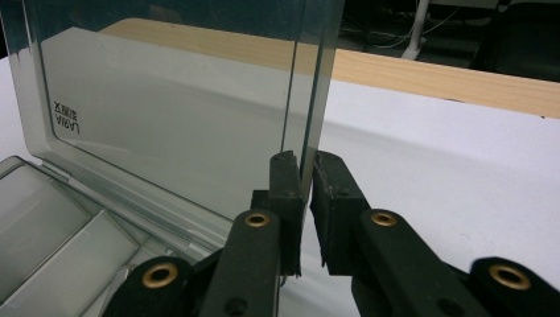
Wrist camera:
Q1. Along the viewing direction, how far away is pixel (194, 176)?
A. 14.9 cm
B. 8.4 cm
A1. A. 14.9 cm

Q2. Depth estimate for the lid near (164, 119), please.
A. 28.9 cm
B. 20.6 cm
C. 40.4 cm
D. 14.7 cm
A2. D. 14.7 cm

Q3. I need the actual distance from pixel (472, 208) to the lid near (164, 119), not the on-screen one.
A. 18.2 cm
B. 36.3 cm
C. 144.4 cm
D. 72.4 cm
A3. A. 18.2 cm

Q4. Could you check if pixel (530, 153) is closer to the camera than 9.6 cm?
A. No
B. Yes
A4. A. No

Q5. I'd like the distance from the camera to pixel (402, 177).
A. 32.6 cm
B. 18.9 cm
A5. B. 18.9 cm

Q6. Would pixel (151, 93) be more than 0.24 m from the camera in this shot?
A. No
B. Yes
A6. A. No

